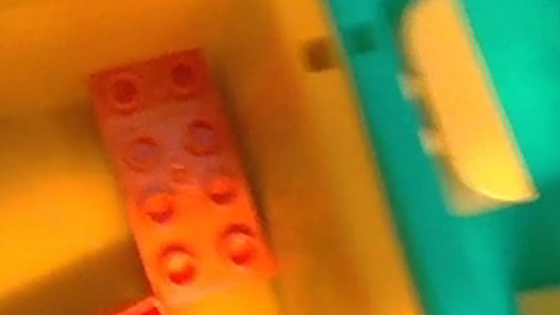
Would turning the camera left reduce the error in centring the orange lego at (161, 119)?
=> yes
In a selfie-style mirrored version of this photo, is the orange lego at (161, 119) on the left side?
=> no
